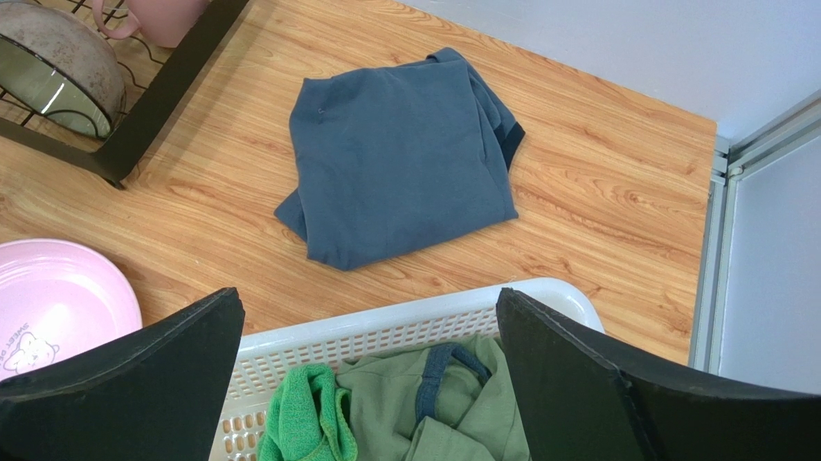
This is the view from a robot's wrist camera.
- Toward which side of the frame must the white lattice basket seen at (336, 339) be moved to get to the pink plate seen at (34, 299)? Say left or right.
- Left.
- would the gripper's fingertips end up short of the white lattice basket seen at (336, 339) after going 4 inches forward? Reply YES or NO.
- NO.
